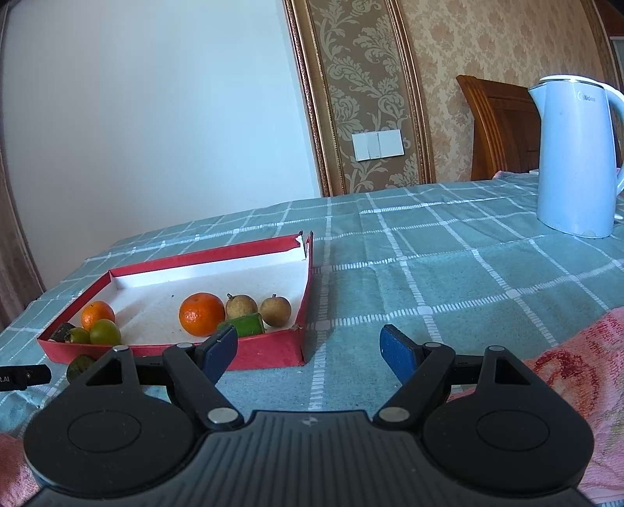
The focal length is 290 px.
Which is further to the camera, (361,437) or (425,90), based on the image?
(425,90)

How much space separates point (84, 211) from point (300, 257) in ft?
3.09

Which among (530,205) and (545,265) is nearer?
(545,265)

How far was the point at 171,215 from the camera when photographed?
0.91 metres

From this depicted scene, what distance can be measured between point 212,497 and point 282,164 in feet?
3.15

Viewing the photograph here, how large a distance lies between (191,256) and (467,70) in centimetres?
121.7

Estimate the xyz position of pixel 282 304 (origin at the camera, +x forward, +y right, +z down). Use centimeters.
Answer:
(24.4, -2.2, 3.7)

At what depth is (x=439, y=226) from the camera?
39.7cm

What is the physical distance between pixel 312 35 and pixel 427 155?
55.8 cm

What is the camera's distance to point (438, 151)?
3.181ft

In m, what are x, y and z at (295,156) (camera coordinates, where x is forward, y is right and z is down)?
(0.922, -0.043, -0.343)

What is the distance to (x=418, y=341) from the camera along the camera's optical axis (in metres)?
0.20

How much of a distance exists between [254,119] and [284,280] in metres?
0.73

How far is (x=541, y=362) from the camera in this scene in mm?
126

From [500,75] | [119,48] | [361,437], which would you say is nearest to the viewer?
[361,437]

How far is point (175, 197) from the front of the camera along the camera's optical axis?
0.89 meters

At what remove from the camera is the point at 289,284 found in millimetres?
314

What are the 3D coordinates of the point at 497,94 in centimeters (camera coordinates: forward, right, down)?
(85.8, 76.7, -67.4)

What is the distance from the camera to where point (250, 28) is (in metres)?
0.73

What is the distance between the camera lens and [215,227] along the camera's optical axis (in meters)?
0.62

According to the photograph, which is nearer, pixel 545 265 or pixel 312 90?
pixel 545 265

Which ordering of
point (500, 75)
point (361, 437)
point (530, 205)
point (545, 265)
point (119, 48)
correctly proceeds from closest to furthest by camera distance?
point (361, 437) < point (545, 265) < point (530, 205) < point (119, 48) < point (500, 75)

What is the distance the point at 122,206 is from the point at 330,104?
0.77 m
